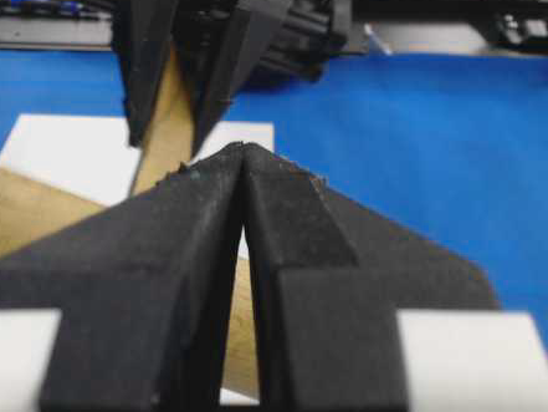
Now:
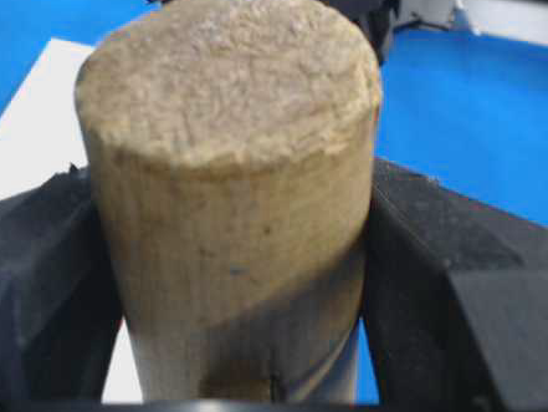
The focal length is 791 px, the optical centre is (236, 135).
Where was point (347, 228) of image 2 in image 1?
moved
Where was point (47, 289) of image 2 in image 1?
on the gripper
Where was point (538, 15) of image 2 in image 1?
[444, 32]
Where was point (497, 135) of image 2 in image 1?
[416, 132]
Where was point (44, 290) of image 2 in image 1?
on the gripper
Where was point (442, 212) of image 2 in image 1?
on the gripper
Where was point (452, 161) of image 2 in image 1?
[378, 158]
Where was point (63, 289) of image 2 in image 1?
on the gripper
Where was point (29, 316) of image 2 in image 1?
on the gripper
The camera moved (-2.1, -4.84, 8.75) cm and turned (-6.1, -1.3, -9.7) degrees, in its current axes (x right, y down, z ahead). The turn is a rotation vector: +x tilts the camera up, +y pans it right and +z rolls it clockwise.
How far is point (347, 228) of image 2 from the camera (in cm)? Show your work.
In image 1: it moved, so can't triangulate
Estimated depth ≈ 11.1 cm
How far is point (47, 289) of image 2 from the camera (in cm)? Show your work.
In image 1: it moves with the camera, so can't triangulate
Estimated depth ≈ 10.2 cm
